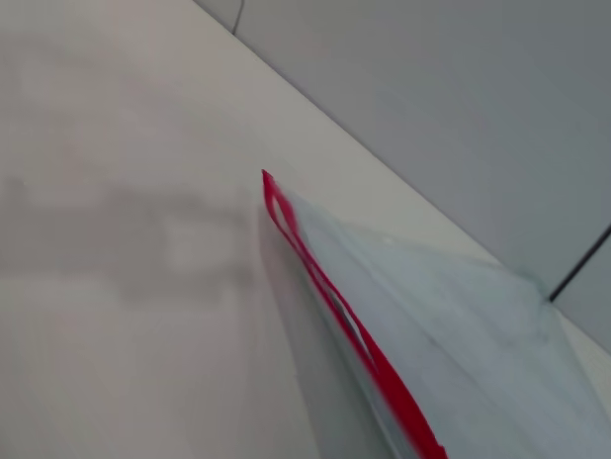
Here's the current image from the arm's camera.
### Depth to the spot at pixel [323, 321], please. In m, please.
About 0.347 meters

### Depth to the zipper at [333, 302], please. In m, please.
About 0.363 meters

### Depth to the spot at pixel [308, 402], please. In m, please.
About 0.301 meters

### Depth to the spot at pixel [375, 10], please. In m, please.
About 0.487 meters

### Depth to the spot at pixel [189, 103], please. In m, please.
About 0.471 meters

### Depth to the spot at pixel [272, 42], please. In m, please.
About 0.568 meters

